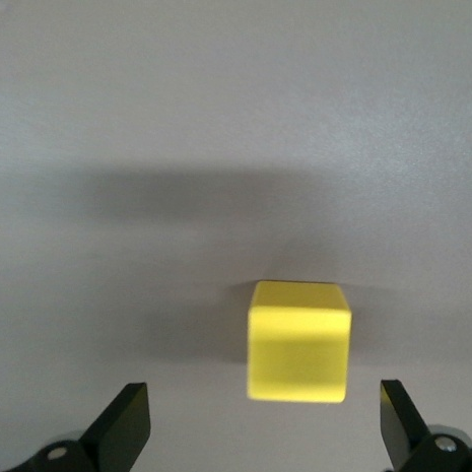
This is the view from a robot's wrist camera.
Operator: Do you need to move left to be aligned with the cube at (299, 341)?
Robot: no
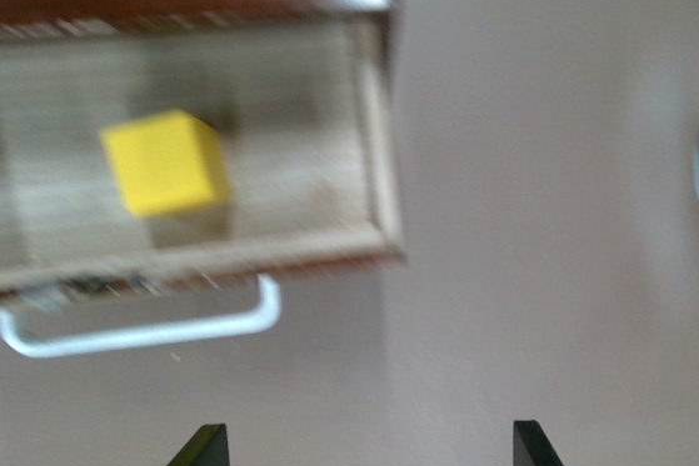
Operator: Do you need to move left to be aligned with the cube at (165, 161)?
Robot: yes
